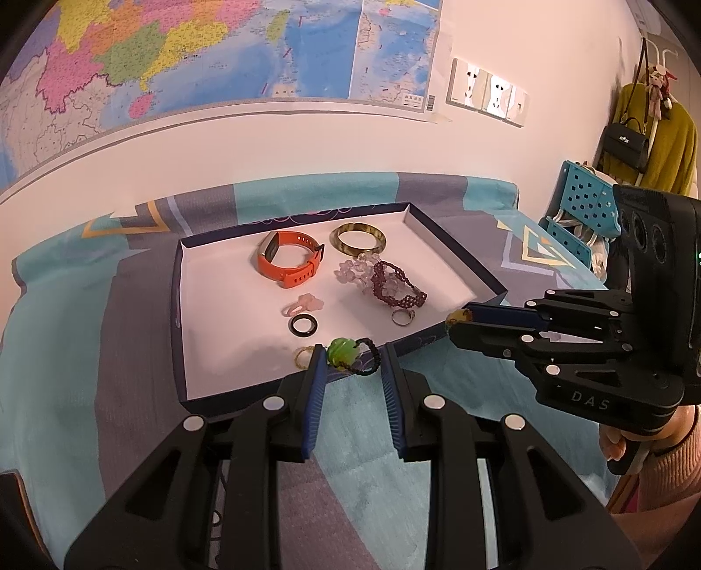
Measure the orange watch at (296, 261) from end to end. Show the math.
Physical size ≈ 6.2 cm
Edges: (262, 241), (315, 273)
Size in pixels = √((315 − 262)² + (273 − 241)²) = 62 px
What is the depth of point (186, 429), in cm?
6.0
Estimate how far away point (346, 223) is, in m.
0.33
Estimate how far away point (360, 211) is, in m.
0.33
